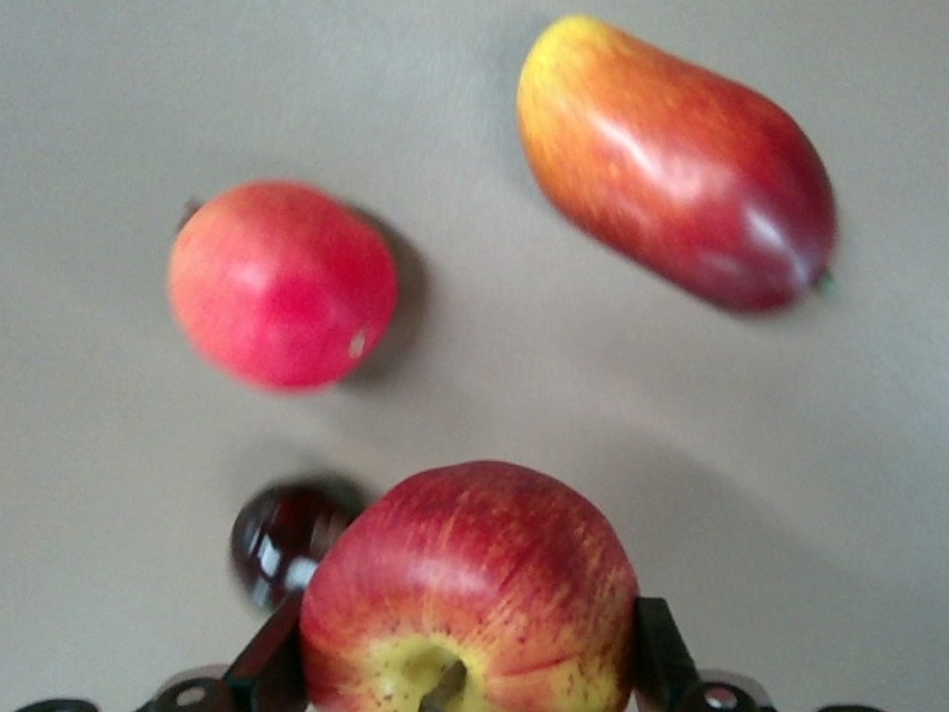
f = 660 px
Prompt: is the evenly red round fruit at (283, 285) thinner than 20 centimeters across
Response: Yes.

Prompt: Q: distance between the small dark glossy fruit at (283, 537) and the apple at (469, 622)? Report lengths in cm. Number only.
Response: 16.7

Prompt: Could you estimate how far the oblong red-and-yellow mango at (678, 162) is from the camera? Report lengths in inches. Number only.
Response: 7.8

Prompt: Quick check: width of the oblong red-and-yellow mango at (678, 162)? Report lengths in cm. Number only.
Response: 6.1

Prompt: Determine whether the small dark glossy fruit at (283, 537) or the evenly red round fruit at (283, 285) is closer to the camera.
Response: evenly red round fruit

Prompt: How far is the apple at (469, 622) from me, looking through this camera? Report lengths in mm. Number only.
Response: 119

